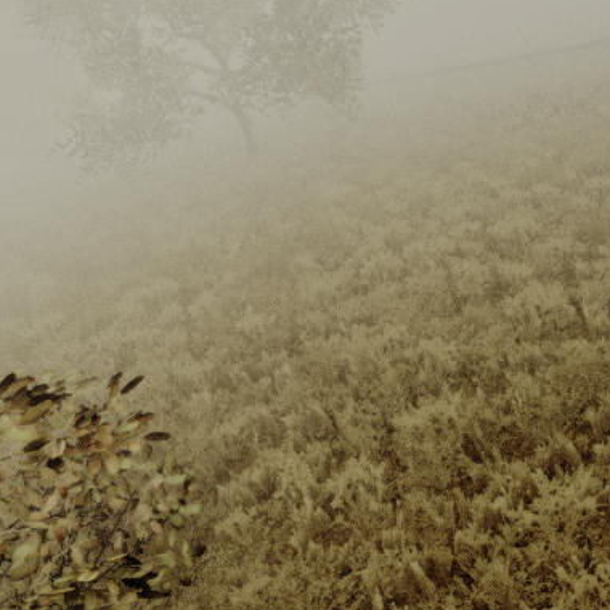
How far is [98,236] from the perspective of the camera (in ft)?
46.6

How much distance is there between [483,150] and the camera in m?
12.6

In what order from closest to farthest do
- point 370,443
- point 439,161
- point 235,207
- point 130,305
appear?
point 370,443 → point 130,305 → point 439,161 → point 235,207

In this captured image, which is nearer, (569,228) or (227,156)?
(569,228)

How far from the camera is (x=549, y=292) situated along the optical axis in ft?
20.0

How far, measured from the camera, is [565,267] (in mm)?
7279

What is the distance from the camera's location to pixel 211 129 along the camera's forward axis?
3437 centimetres

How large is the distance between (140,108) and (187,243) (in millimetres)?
9667

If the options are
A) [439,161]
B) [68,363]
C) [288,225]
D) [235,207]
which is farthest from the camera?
[235,207]

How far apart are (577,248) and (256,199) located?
863 centimetres

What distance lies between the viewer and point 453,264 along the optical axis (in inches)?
314

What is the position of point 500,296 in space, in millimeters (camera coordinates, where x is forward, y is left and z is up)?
(7222, -2875, 132)

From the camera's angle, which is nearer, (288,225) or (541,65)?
(288,225)

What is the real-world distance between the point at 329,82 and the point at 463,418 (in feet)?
45.5

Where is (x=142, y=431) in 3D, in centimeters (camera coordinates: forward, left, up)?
(342, 96, -75)

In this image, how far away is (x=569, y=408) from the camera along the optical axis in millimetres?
4532

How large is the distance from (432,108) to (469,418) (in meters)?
19.5

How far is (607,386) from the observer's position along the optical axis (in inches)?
186

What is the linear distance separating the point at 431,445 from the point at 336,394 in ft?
5.14

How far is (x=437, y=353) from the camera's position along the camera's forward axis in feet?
18.1

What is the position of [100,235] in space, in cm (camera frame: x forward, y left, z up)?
(1425, 521, 189)

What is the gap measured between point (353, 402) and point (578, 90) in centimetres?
1686

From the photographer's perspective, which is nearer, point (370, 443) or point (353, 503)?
point (353, 503)
